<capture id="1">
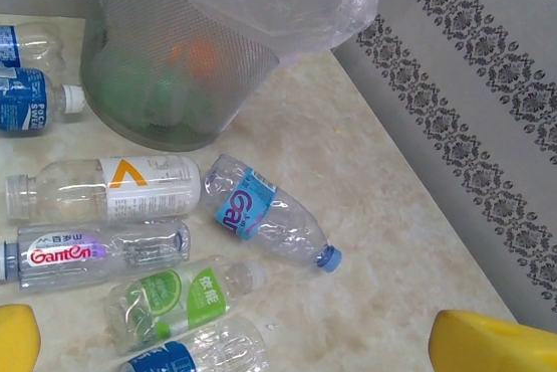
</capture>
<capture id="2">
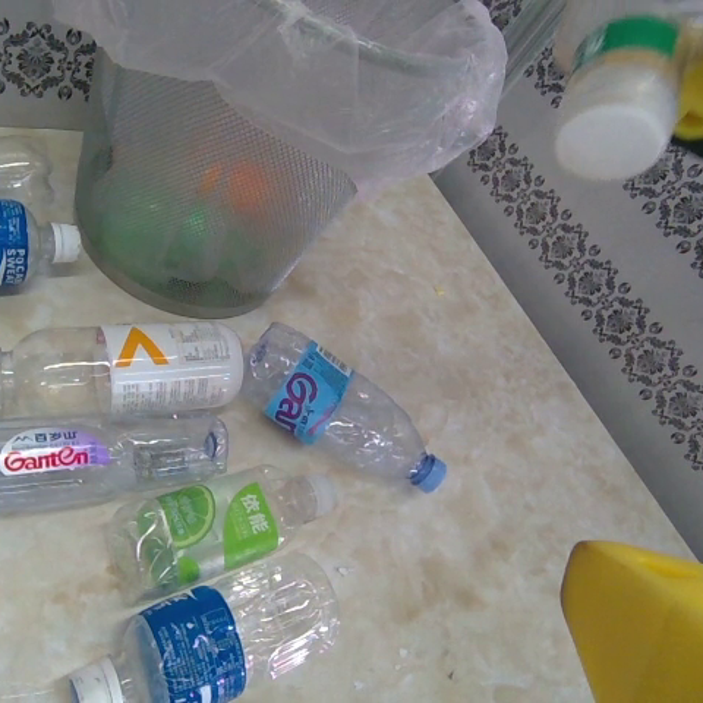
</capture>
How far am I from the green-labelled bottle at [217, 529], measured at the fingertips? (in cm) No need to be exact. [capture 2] The green-labelled bottle at [217, 529] is 28 cm away.
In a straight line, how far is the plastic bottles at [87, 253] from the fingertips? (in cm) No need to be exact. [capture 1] My estimate: 28 cm.
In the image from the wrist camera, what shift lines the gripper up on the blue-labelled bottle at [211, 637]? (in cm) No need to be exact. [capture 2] It needs 4 cm left and 21 cm down.
